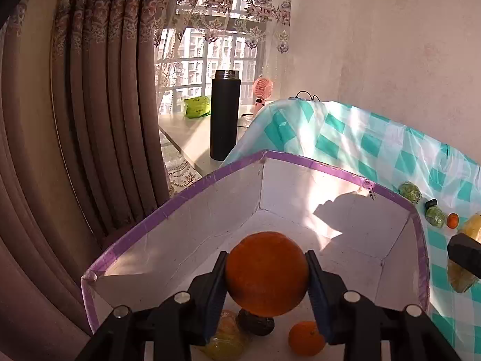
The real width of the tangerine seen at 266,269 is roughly 40 mm.
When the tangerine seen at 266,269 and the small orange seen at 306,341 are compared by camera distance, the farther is the small orange.
